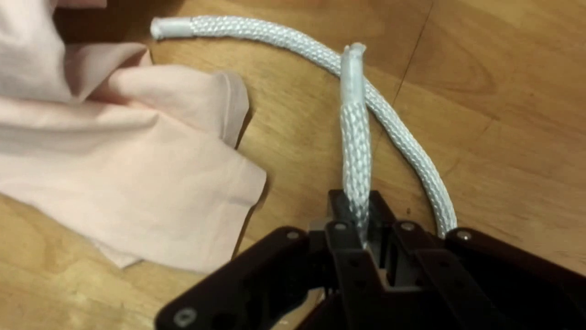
Operator: Find the distance between point (96,150) and point (316,109). In inches, please. Number only.
Robot: 6.0
Operator: Point to the peach cloth, then give the depth in inches. If something is missing from the image, reply n/a.
Robot: (160,160), 8.3 inches
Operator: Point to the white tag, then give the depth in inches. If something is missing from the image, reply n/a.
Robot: n/a
